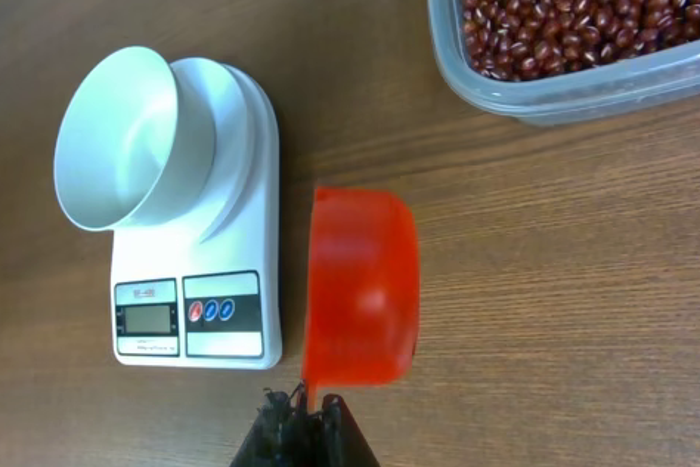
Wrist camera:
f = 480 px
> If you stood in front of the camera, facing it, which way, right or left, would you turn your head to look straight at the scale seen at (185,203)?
Right
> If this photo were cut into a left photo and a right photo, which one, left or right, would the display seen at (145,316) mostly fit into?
Left
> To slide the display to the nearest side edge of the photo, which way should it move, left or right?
Left
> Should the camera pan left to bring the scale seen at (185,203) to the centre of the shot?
Yes
